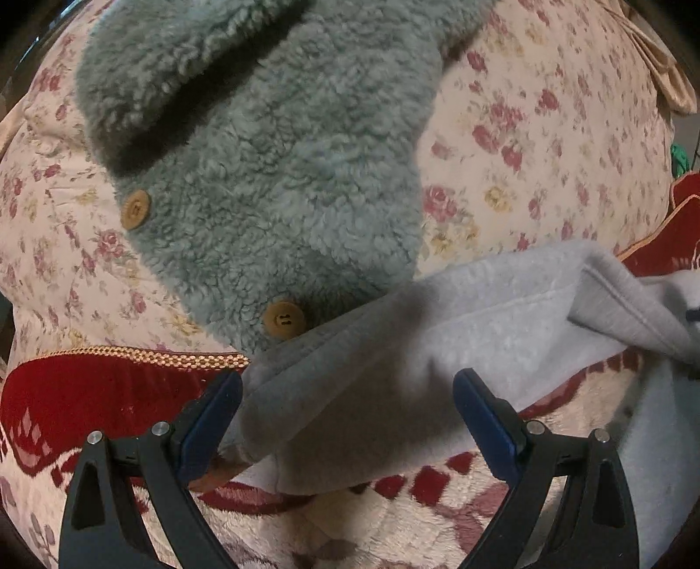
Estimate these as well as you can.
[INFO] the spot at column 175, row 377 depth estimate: 17.1 centimeters
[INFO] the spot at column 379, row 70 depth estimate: 10.0 centimeters
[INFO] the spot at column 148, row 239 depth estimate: 13.8 centimeters
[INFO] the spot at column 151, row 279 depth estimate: 15.4 centimeters
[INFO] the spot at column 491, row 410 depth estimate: 7.5 centimeters
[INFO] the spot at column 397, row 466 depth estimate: 15.3 centimeters
